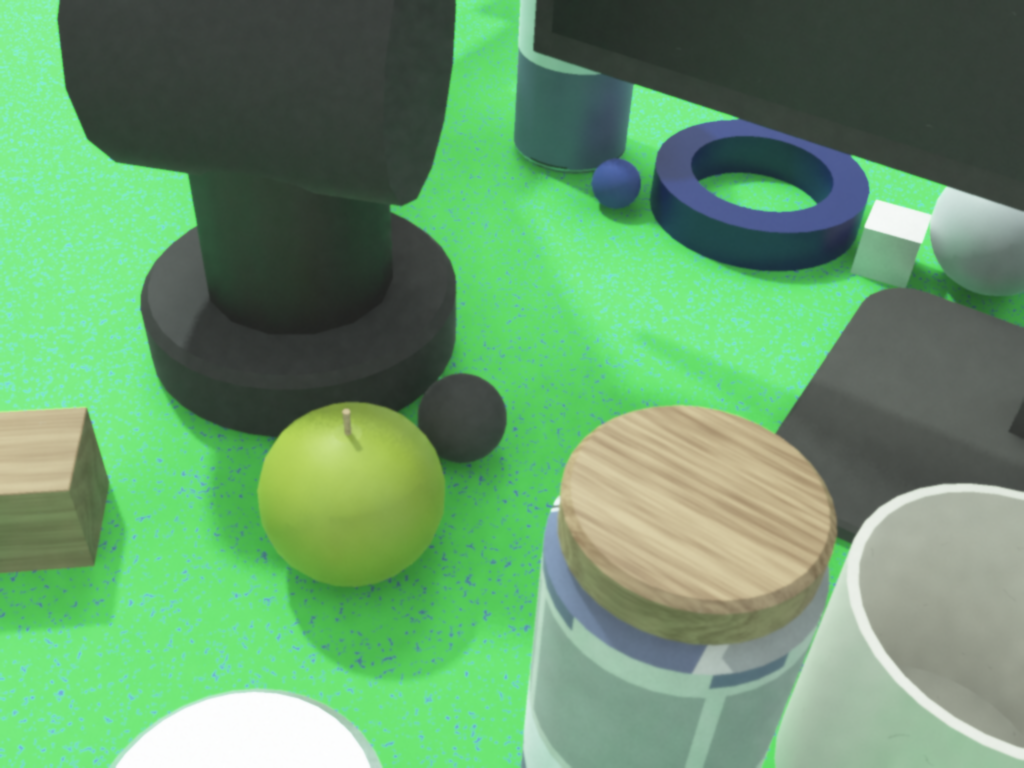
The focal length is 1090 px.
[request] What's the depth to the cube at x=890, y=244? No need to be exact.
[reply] The cube at x=890, y=244 sits 0.54 meters from the camera.
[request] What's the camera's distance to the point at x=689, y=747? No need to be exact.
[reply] From the lens, the point at x=689, y=747 is about 0.25 meters away.
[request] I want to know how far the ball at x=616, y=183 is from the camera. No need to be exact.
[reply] The distance between the lens and the ball at x=616, y=183 is 0.58 meters.
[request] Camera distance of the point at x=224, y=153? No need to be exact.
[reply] The camera sees the point at x=224, y=153 at a depth of 0.39 meters.
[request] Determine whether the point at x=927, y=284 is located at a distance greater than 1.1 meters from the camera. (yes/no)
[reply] no
